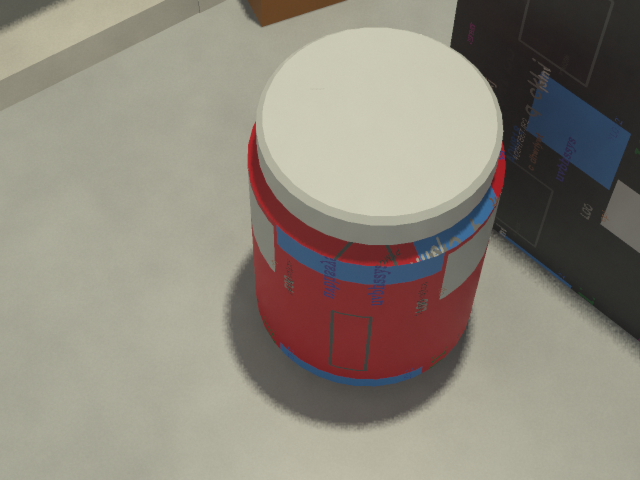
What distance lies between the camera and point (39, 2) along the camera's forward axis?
521 mm

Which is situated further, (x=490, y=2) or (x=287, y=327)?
(x=287, y=327)

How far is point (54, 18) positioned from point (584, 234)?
0.794 feet

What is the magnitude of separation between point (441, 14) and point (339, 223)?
0.217 meters

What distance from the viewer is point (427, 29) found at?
0.539 meters

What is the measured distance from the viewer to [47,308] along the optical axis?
18.24 inches

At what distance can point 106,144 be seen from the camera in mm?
504

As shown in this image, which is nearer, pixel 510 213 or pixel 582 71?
pixel 582 71

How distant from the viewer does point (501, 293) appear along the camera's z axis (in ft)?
1.540

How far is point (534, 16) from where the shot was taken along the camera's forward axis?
0.382 m

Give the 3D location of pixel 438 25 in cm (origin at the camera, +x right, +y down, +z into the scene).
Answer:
(5.3, -9.6, 54.1)

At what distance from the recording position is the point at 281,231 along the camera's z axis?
0.374m

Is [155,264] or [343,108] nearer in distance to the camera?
[343,108]

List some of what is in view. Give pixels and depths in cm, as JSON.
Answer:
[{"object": "jar", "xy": [372, 202], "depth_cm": 35.5}]

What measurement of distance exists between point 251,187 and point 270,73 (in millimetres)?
151

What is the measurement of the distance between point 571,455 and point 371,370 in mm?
79

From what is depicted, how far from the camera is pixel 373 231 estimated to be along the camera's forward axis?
1.169 ft

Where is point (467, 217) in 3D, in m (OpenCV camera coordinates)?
(0.045, -0.007, 0.372)
